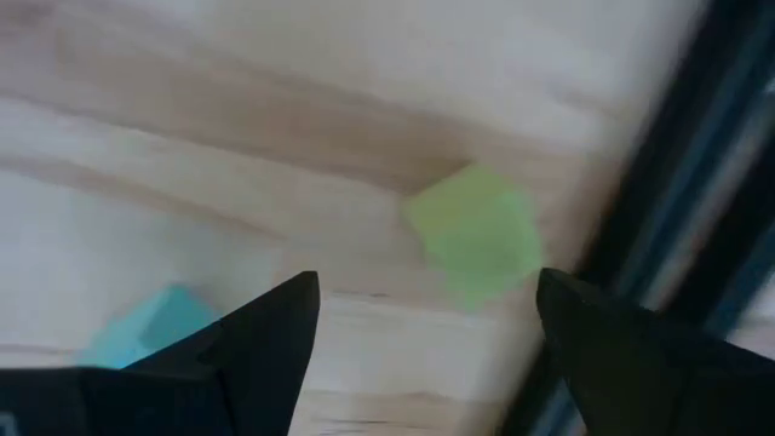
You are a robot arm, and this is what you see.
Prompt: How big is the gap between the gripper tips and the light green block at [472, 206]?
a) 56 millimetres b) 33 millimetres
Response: b

